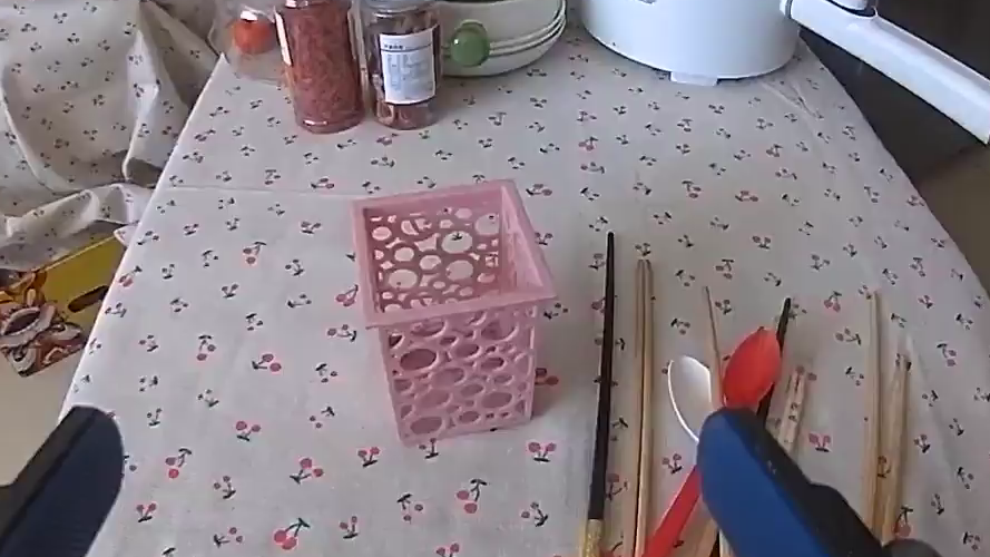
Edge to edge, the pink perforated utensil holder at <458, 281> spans 3 inches.
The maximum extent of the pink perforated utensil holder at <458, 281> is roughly 5 inches.
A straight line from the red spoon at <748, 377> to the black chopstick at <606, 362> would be 3 inches long.
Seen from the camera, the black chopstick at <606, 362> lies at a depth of 14 inches.
